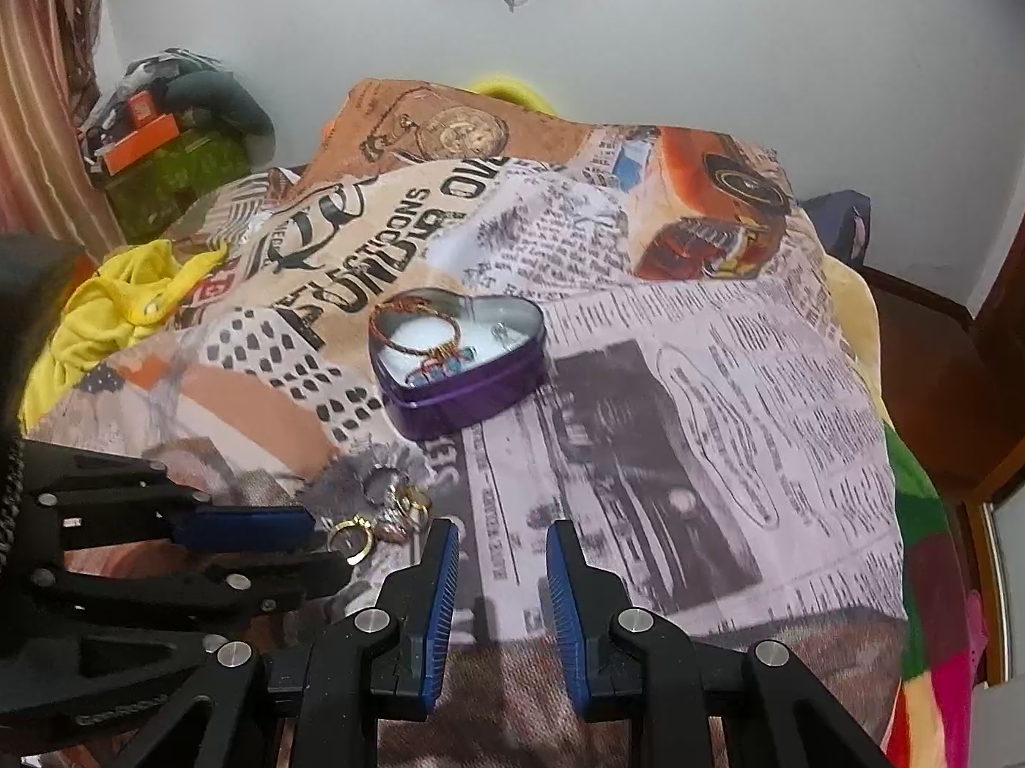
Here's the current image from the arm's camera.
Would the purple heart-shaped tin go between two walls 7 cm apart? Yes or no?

no

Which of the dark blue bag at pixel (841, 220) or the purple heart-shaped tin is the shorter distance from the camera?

The purple heart-shaped tin.

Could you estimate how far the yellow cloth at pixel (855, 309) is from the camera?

It's 35.8 cm away.

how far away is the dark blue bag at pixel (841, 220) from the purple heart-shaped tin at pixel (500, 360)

Roughly 135.2 cm in a straight line.

